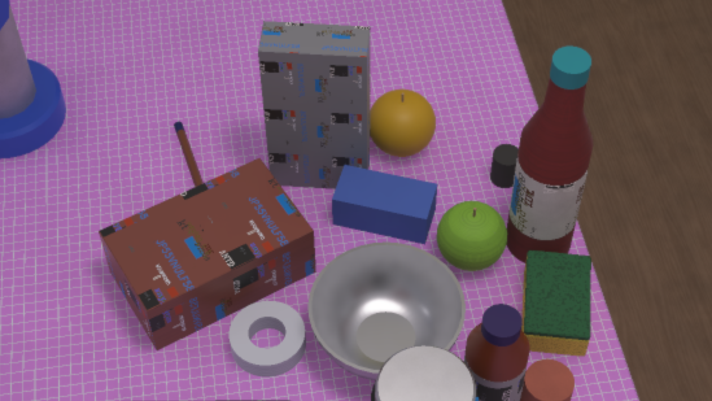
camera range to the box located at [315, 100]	1.05 m
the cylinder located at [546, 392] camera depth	0.96 m
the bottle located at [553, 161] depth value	0.98 m
